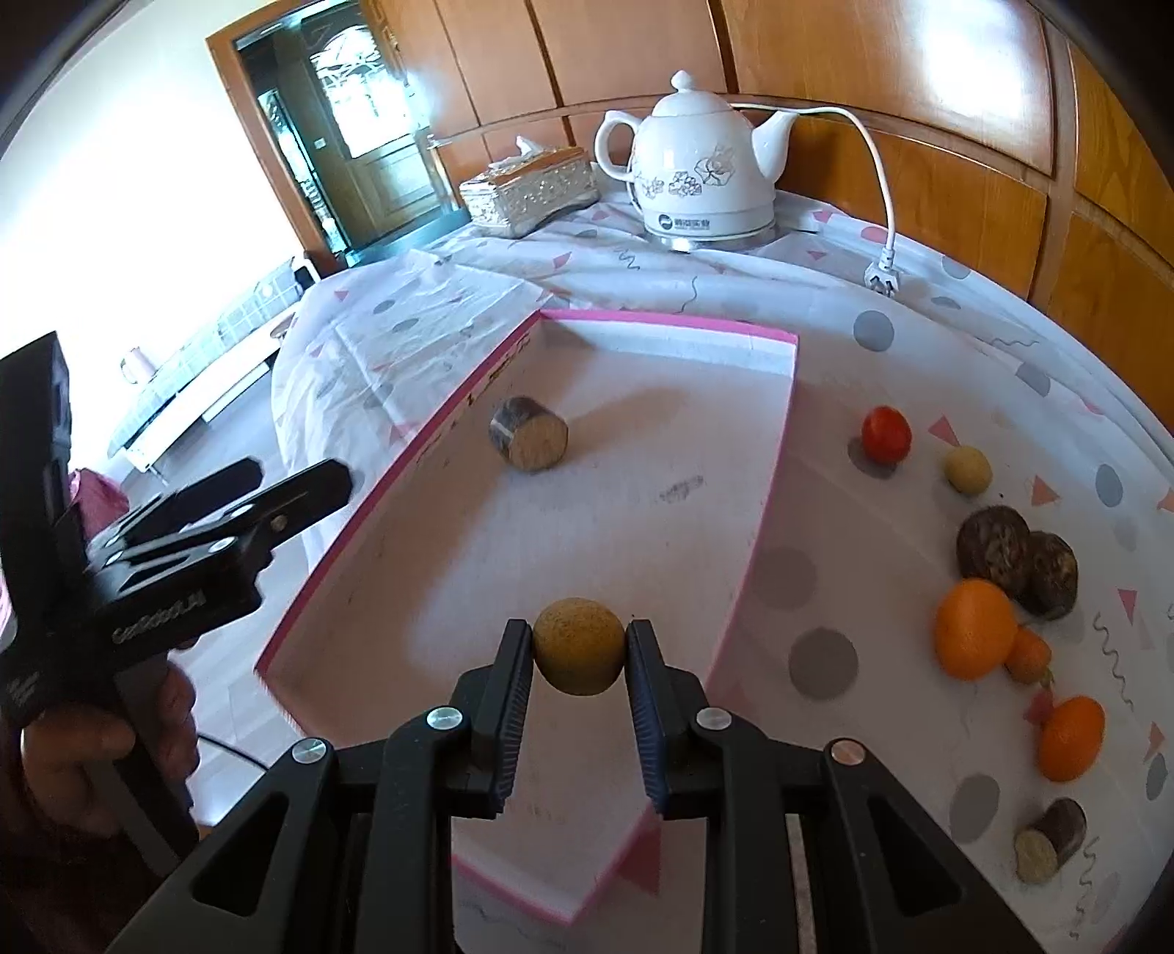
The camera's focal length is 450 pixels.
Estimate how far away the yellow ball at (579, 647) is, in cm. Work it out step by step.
Actual size ≈ 2.5 cm
Endpoints: (579, 598), (579, 695)
Apparent size = 695 - 598 = 97 px
Distance from the camera = focal length * actual size / apparent size = 450 * 2.5 / 97 = 11.6 cm
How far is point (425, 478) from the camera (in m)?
0.26
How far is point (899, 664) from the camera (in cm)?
14.3
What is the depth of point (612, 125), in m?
0.36
